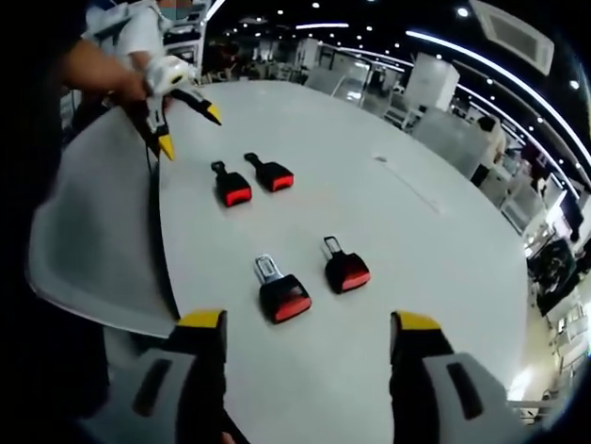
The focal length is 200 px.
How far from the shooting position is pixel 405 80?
3529mm

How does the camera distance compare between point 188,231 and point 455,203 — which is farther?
point 455,203

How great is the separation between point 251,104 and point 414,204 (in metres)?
0.800

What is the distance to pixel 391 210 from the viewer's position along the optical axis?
38.5 cm

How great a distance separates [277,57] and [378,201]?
20.113 ft

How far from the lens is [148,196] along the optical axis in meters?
0.321

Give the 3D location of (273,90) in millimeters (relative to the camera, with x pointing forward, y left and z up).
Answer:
(1153, 158, 913)

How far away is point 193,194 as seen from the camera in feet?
1.080

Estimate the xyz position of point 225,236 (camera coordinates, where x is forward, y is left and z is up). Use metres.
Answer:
(0.280, 0.103, -0.020)

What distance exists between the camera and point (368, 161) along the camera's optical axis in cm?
52.6

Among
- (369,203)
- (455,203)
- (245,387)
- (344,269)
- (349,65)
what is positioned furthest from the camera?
(349,65)

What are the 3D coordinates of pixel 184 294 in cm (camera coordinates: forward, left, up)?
(20.7, 13.8, -8.9)

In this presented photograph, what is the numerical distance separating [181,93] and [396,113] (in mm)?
3347

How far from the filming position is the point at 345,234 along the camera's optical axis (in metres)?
0.318

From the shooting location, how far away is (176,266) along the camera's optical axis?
9.07 inches

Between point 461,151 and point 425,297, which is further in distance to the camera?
point 461,151

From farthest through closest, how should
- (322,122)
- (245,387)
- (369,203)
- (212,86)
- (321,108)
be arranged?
(212,86)
(321,108)
(322,122)
(369,203)
(245,387)

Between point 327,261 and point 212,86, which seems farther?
point 212,86

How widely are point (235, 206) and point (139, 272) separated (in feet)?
0.631

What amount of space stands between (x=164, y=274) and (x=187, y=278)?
0.150 feet

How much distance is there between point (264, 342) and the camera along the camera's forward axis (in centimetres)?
18.8

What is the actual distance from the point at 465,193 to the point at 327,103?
90.2cm

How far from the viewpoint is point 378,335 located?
0.206m
